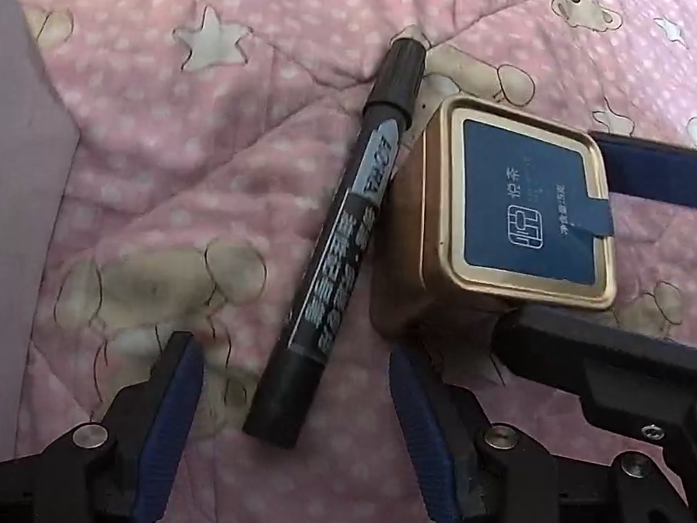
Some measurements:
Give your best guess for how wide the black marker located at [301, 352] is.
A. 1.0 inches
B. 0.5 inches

B. 0.5 inches

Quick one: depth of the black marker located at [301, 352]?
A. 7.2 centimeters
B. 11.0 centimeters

B. 11.0 centimeters

